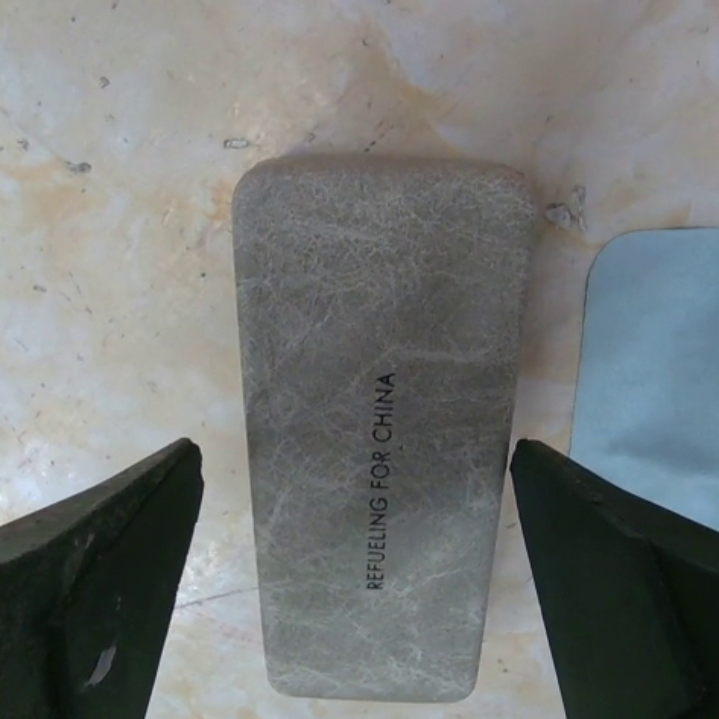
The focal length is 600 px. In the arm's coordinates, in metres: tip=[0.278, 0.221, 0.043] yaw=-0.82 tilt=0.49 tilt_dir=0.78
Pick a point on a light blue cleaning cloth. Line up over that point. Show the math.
Light blue cleaning cloth: pixel (718, 403)
Spot straight below the gripper: (360, 450)
Gap right in the image ≈ 0.105 m
Gap up in the image ≈ 0.000 m
Image right, in the arm's axes = (cos(yaw), sin(yaw)) = (cos(-0.82), sin(-0.82)) = (0.682, -0.731)
Image up, in the arm's axes = (-sin(yaw), cos(yaw)) = (0.731, 0.682)
Move = gap right · image right + gap up · image up = 0.105 · (0.682, -0.731) + 0.000 · (0.731, 0.682) = (0.072, -0.077) m
New position = tip + move = (0.278, 0.221) + (0.072, -0.077) = (0.350, 0.144) m
Length of the move = √(0.072² + (-0.077)²) = 0.105 m
Lined up before the move (within 0.02 m)? 0.105 ≥ 0.02, so no
